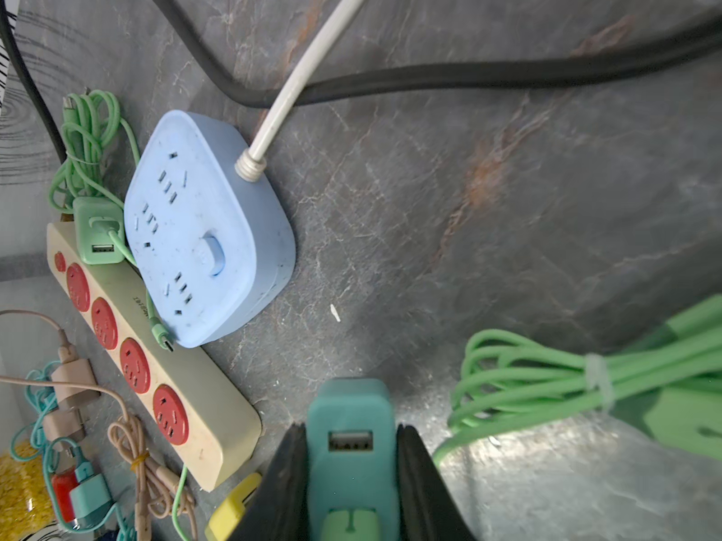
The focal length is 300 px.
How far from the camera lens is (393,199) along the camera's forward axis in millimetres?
125

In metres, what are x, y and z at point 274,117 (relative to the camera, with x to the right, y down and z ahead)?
(-0.036, -0.058, 0.122)

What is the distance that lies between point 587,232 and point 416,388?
8.4 centimetres

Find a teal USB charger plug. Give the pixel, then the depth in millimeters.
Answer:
(352,412), 77 millimeters

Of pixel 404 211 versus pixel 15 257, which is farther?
pixel 15 257

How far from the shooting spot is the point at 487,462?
123mm

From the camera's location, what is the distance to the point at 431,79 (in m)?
0.102

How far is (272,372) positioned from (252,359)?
17 millimetres

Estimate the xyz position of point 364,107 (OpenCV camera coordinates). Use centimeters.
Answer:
(0.1, -6.3, 12.5)

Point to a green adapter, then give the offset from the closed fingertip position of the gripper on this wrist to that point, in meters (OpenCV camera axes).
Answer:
[99,234], offset (-0.182, -0.074, 0.112)

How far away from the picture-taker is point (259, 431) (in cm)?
18.9

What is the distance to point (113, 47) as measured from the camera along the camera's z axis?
0.211 m

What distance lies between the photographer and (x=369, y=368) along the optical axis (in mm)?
144

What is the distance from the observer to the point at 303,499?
0.247 feet

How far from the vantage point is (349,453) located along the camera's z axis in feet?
0.248

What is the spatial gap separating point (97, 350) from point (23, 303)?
24.7cm

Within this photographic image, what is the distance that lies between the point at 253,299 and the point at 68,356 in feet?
1.070
